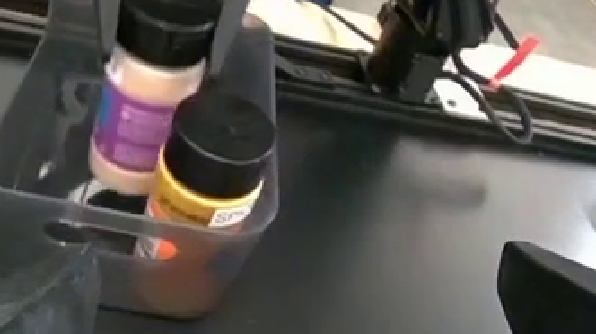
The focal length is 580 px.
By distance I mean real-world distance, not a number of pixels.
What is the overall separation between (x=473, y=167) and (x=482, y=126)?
0.159ft

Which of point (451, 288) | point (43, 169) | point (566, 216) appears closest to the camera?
point (43, 169)

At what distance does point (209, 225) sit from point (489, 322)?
208 millimetres

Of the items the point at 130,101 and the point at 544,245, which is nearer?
the point at 130,101

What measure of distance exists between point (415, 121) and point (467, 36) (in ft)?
0.287

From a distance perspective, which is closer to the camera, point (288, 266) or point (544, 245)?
point (288, 266)

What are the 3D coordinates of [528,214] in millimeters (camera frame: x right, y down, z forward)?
(177, 37, 463)

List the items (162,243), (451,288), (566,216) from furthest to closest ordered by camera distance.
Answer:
(566,216), (451,288), (162,243)

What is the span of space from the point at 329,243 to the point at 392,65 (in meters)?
0.179

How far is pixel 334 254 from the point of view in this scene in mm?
365

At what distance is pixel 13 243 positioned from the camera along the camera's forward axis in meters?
0.249

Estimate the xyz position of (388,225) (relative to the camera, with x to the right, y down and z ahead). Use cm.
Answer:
(6.1, 3.9, 40.1)

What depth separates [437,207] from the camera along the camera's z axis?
43.3 centimetres

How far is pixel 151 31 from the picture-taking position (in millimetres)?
237

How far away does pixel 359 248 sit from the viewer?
14.82 inches

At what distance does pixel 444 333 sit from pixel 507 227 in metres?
0.128

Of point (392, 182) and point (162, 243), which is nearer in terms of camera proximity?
point (162, 243)

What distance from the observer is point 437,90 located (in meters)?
0.517

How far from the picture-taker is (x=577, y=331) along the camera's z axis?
92mm

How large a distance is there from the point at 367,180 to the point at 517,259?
1.049 ft

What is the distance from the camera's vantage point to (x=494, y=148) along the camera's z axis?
0.517m

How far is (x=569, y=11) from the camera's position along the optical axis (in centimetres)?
329.6

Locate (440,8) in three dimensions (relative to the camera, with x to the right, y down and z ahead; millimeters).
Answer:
(102, -114, 429)
